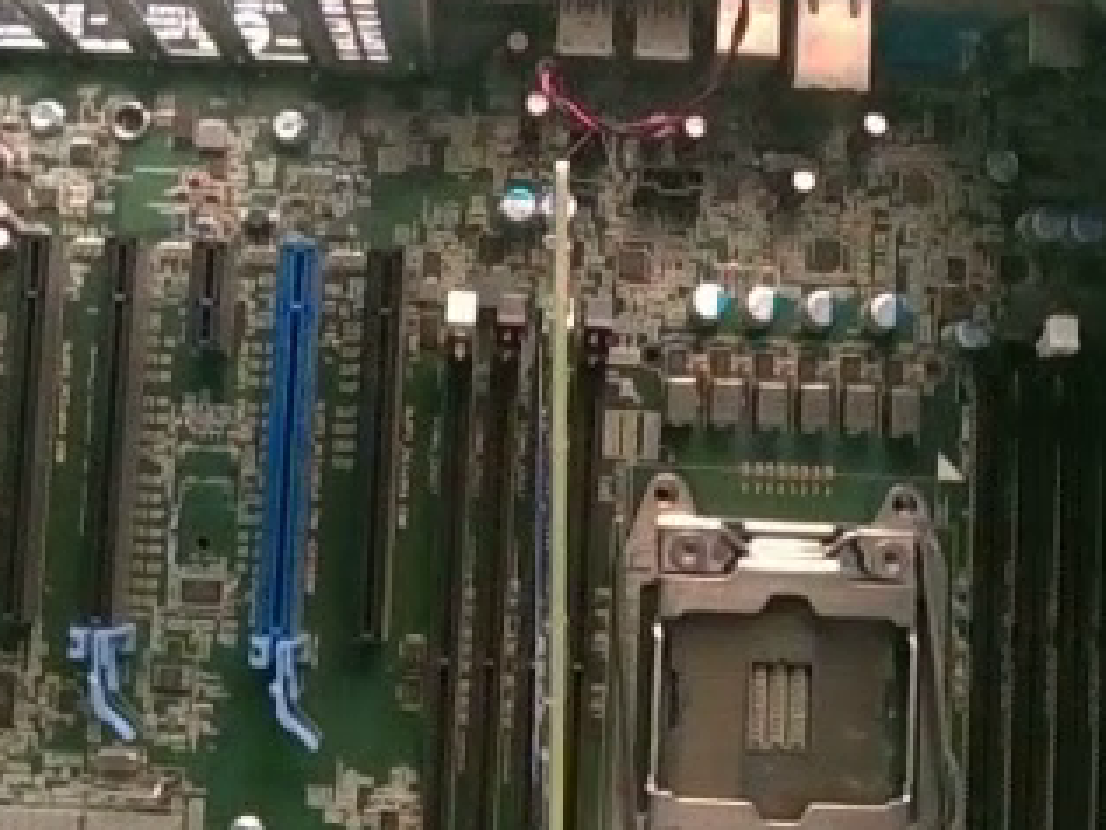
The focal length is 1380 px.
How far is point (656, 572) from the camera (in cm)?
32.1
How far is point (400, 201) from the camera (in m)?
0.330
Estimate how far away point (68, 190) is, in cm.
33.0
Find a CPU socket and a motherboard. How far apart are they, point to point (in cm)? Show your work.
CPU socket: pixel (785, 705), depth ≈ 31.8 cm
Motherboard: pixel (201, 485), depth ≈ 32.4 cm
Offset across the image ≈ 14.5 cm
Depth offset = 32.4 - 31.8 = 0.6 cm
Straight-line distance = √(offset across the image² + depth offset²) = √(14.5² + 0.6²) = 14.5 cm
